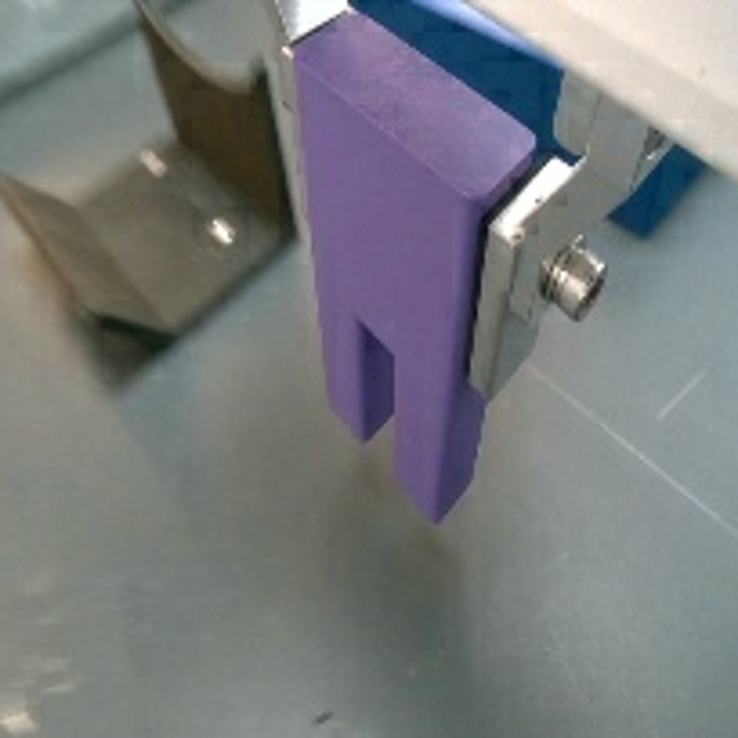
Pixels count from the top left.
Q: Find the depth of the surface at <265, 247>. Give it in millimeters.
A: 293
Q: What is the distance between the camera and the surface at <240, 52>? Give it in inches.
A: 16.6
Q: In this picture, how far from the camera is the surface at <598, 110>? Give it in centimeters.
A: 9.2
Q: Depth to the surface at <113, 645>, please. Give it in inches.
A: 7.9
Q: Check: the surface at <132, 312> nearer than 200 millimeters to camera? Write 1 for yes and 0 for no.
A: 0
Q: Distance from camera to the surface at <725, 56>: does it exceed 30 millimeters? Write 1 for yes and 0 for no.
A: 1
